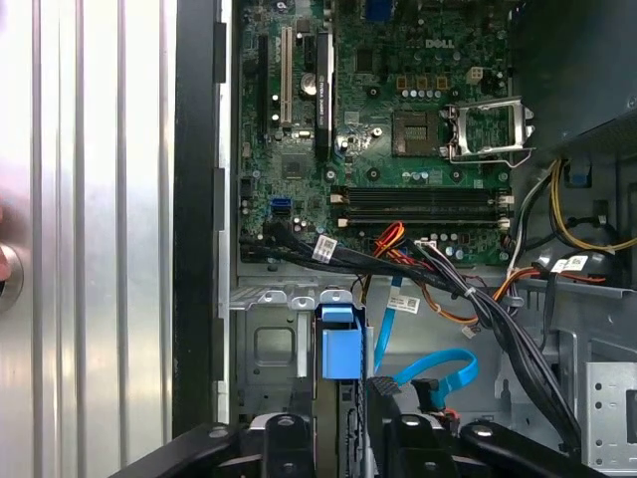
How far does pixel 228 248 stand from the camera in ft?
0.661

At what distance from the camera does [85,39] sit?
37.1 cm

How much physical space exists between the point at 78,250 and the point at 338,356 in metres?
0.286

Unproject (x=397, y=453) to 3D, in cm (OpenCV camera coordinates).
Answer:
(2.1, 5.4, 10.0)

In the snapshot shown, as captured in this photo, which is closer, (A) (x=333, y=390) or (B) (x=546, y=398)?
(A) (x=333, y=390)

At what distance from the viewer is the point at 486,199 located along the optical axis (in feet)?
1.144

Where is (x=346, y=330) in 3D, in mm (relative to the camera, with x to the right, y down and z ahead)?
(17, 47, 215)

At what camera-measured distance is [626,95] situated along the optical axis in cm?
23.6

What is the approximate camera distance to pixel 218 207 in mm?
200

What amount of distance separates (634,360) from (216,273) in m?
0.234

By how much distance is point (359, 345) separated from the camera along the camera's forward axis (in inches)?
8.45

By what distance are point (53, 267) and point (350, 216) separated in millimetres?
281

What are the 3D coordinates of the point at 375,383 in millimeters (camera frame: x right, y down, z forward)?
(23, 53, 149)

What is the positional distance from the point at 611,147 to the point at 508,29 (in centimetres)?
14.4

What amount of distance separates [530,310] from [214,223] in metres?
0.262

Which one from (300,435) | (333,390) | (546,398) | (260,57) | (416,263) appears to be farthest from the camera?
(260,57)

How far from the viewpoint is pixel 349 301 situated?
21.4cm

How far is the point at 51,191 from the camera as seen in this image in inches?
14.46

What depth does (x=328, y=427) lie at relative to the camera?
216mm

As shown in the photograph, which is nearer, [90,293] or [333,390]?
[333,390]

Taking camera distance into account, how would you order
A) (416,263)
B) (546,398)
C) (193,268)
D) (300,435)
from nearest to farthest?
1. (300,435)
2. (193,268)
3. (546,398)
4. (416,263)

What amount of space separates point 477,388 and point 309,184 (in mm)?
246

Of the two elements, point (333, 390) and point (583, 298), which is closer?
point (333, 390)
